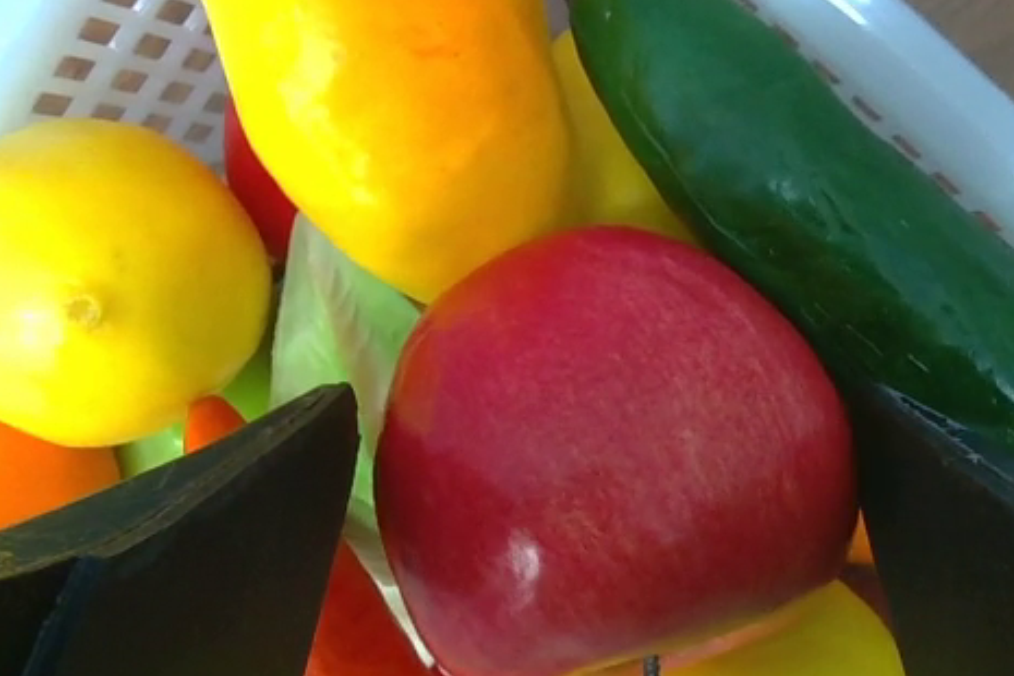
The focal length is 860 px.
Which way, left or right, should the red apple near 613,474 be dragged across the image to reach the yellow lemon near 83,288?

left

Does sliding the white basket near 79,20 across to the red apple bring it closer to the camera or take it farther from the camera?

closer

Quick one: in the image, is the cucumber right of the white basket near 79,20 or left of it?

right

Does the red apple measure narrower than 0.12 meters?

yep

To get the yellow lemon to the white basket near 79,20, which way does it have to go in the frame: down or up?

up

